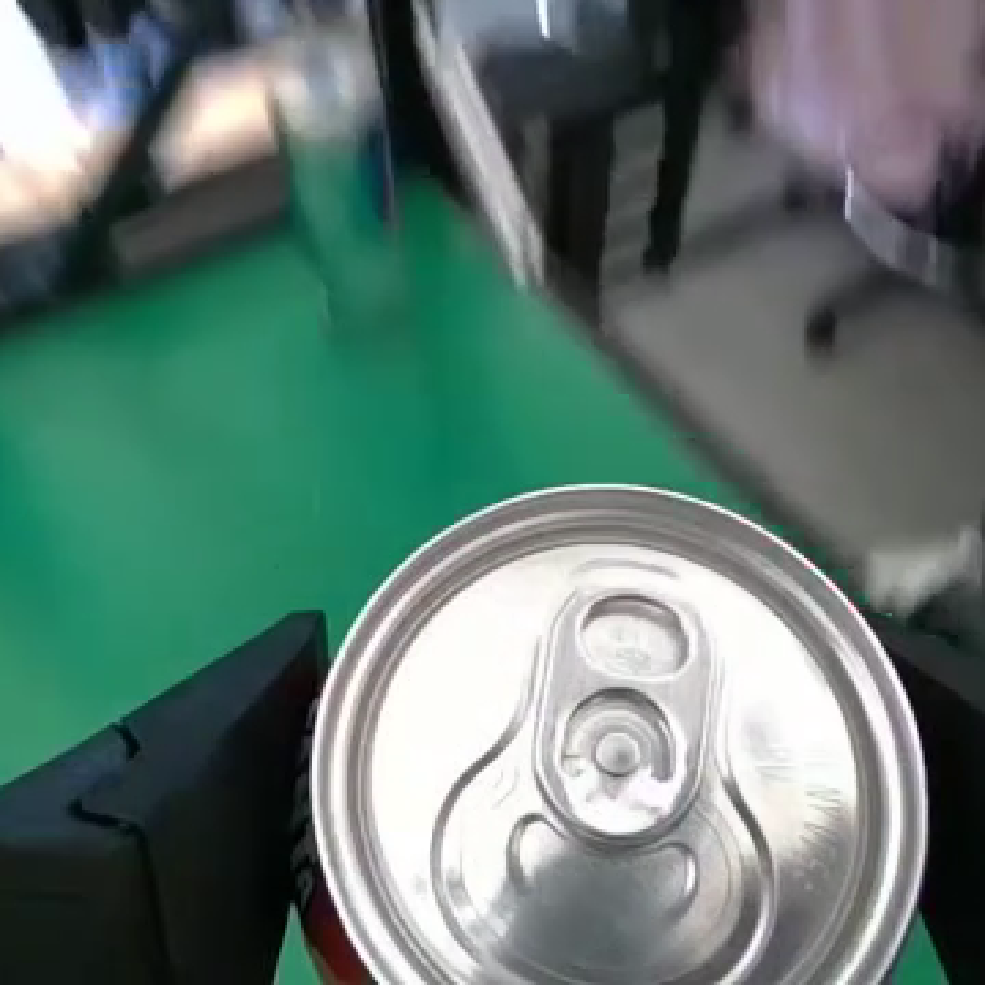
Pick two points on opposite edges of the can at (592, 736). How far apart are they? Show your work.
Actual span ~ 5.9 cm
Endpoints: (316, 736), (915, 736)
Span in the image = 915 - 316 = 599 px
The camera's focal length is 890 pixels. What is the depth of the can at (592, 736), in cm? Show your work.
Distance = focal length * actual span / span in the image = 890 * 5.9 / 599 = 8.8 cm
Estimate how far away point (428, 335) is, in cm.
53.9
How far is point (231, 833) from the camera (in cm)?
7.6
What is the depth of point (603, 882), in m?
0.086
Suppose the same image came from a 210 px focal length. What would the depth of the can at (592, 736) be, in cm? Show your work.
Distance = focal length * actual span / span in the image = 210 * 5.9 / 599 = 2.1 cm
